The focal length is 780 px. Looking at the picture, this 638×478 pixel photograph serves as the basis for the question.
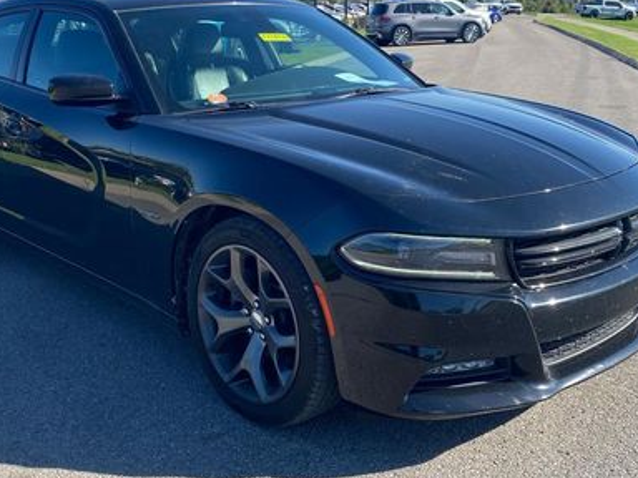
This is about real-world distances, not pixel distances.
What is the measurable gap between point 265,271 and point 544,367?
3.42 feet

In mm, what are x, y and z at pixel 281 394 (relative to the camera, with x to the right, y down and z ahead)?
(-140, 578, 2909)

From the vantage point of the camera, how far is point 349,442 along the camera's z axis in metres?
2.96

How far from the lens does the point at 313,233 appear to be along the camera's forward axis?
2.64 meters

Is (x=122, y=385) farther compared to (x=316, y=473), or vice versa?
(x=122, y=385)

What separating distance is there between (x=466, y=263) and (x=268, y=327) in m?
0.83

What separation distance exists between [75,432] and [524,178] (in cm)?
196

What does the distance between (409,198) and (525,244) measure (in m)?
0.42

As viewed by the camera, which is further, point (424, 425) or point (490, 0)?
point (490, 0)

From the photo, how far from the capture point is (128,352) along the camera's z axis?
12.1 ft

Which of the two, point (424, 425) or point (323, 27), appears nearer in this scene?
point (424, 425)

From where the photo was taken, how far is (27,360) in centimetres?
361

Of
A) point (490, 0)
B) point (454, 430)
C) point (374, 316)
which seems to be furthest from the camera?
point (490, 0)

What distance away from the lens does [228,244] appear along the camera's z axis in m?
2.98

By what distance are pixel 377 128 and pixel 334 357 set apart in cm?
103

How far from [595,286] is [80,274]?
2.43 metres

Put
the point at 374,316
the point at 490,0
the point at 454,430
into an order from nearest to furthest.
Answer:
the point at 374,316 → the point at 454,430 → the point at 490,0

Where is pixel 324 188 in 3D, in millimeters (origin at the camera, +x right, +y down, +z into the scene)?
(20, -175, 2671)

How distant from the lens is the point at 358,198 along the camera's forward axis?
2603 mm

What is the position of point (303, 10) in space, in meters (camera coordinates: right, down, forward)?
(-0.09, -1.34, 4.53)

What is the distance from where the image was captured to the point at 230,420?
311 cm

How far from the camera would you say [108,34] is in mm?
3659

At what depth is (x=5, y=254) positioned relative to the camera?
16.6ft
